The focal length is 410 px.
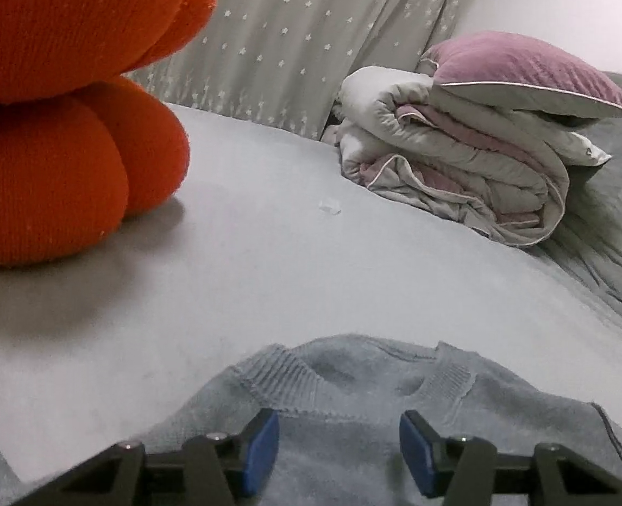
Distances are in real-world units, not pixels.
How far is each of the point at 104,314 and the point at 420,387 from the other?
15.4cm

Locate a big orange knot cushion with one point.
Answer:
(32, 103)

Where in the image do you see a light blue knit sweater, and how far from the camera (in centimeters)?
[342, 462], 13.2 centimeters

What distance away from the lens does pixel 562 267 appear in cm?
72.4

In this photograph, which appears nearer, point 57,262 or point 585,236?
point 57,262

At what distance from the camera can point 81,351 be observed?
0.14 metres

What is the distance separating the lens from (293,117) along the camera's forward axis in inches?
70.25

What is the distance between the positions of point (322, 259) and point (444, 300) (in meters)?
0.11

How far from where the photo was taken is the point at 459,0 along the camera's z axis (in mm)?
1714

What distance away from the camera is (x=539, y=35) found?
4.345 ft

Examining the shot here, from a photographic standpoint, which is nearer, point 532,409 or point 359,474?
point 359,474

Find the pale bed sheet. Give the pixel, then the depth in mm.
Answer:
(288,277), 267 mm

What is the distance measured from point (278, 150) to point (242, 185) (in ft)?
1.20

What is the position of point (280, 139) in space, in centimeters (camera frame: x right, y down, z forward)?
(-7.5, -27.9, 96.8)

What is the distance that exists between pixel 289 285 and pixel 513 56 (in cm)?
62.1

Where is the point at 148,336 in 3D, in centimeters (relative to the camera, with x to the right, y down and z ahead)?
(-7.2, 3.4, 16.7)

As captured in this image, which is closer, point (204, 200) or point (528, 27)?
point (204, 200)

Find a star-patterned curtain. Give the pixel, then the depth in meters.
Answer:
[299,32], 1.631 meters

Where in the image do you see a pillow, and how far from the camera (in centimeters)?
[526,72], 58.3 centimeters

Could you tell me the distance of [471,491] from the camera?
0.07 meters

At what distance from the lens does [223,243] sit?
0.941 feet

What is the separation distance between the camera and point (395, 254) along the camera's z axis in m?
0.40
